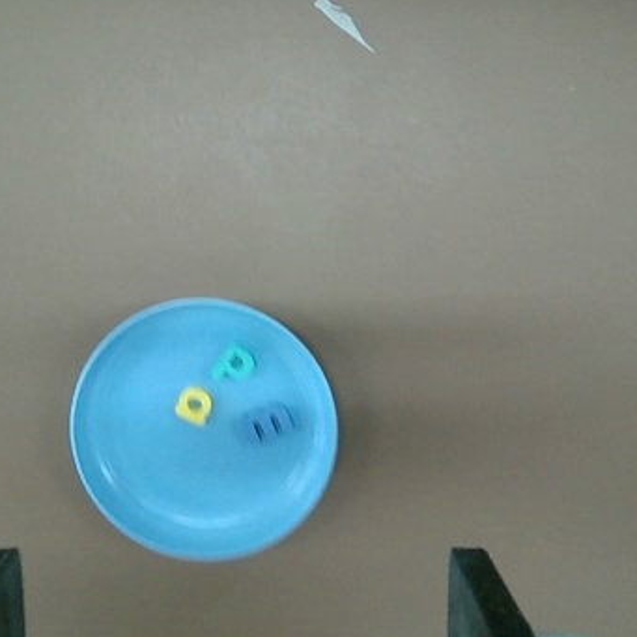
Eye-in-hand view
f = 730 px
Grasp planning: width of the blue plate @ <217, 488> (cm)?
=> 19.7 centimetres
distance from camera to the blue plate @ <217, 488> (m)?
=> 0.559 metres
